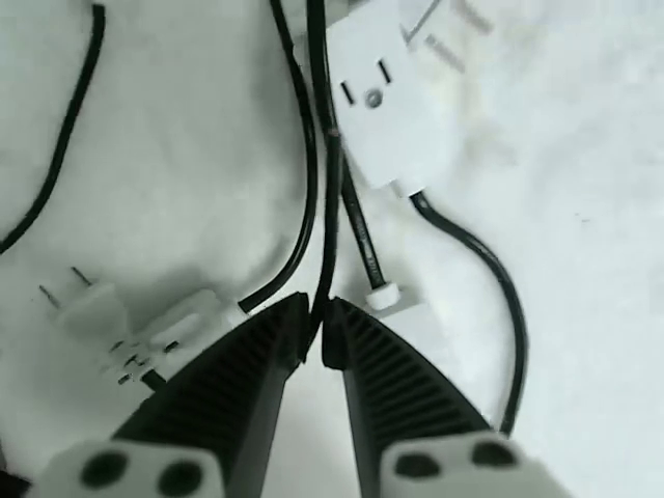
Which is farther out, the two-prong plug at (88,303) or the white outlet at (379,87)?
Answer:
The two-prong plug
